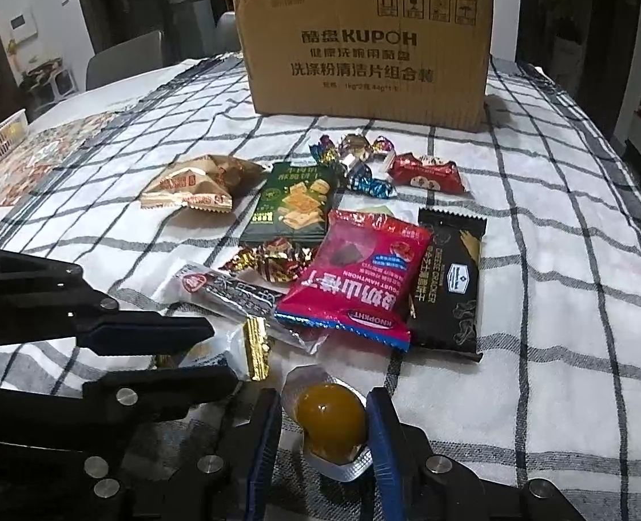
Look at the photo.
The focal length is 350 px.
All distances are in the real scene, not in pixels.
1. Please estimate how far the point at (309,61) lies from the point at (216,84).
Approximately 27.9 cm
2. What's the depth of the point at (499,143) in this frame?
Approximately 28.8 cm
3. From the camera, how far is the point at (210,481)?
Approximately 6.5 cm
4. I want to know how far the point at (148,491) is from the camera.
Approximately 6.2 cm
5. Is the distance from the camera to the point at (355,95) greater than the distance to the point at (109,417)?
Yes
